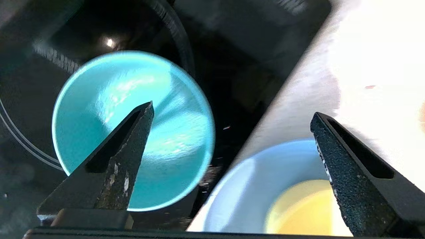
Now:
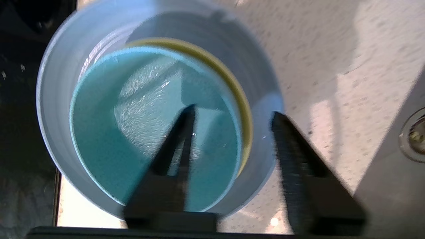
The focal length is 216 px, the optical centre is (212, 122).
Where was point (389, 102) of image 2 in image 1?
out of view
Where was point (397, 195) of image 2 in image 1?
out of view
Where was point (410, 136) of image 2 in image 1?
out of view
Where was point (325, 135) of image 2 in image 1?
out of view
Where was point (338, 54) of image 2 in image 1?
out of view
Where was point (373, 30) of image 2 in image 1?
out of view
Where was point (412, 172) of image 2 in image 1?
out of view
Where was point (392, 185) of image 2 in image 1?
out of view
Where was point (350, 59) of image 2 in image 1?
out of view
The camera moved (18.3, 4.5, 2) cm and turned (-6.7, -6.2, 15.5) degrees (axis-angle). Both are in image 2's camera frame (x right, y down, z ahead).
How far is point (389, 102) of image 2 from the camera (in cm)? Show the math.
Same point in image 1: out of view, so can't triangulate
Depth ≈ 17.9 cm
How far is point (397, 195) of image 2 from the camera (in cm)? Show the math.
Same point in image 1: out of view, so can't triangulate
Depth ≈ 43.3 cm
